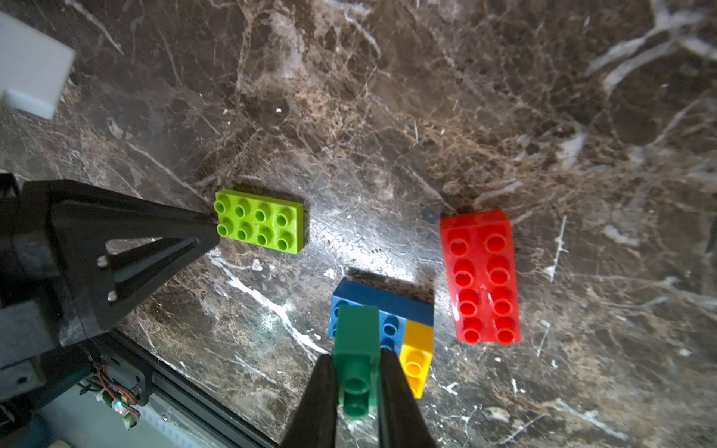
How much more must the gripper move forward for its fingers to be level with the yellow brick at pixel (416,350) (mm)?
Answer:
The along-axis distance from the fingertips to the yellow brick at pixel (416,350) works out to 28 millimetres.
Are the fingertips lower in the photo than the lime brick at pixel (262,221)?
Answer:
Yep.
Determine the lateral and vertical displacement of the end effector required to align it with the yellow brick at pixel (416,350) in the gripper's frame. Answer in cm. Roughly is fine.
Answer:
The alignment correction needed for the yellow brick at pixel (416,350) in the gripper's frame is 3 centimetres to the right and 3 centimetres down.
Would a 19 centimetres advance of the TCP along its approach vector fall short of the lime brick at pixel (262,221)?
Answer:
nope
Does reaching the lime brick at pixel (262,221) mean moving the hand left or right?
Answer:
Relative to the gripper, the lime brick at pixel (262,221) is on the left.
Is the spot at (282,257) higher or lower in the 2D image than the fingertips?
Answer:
The spot at (282,257) is higher in the 2D image.
